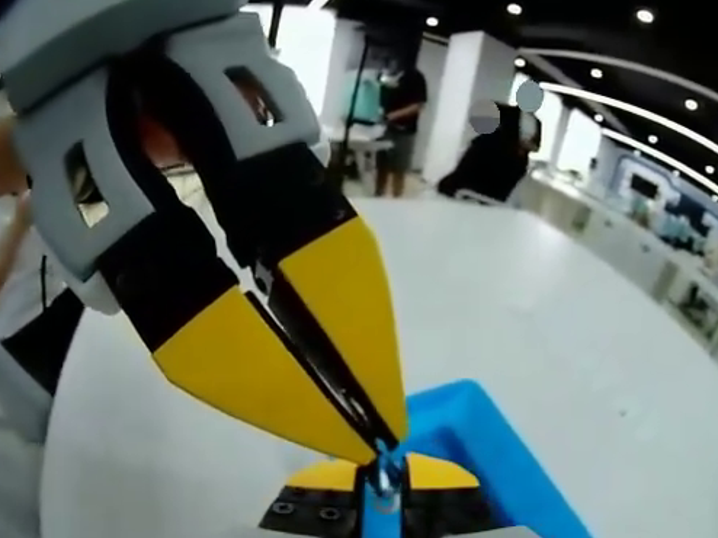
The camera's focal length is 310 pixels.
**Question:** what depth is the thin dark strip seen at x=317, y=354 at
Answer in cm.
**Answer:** Looks like 6.6 centimetres.

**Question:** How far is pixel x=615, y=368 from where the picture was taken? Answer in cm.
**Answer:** Pixel x=615, y=368 sits about 31.2 centimetres away.

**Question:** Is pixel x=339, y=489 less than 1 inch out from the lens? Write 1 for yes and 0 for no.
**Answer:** 0

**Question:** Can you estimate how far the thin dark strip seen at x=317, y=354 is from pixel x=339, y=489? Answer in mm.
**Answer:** The distance is about 45 millimetres.

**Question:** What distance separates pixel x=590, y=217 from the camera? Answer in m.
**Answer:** Approximately 1.954 metres.

